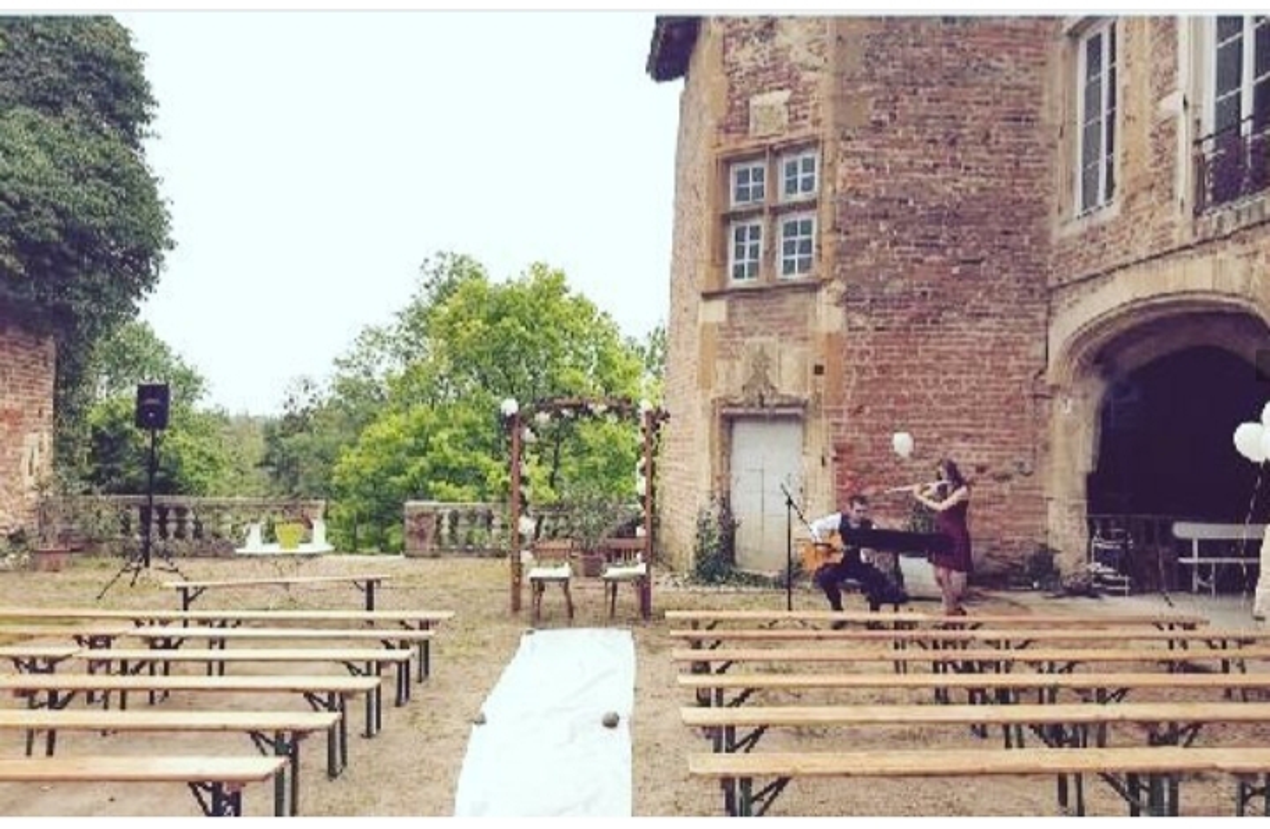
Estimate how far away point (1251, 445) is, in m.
7.812
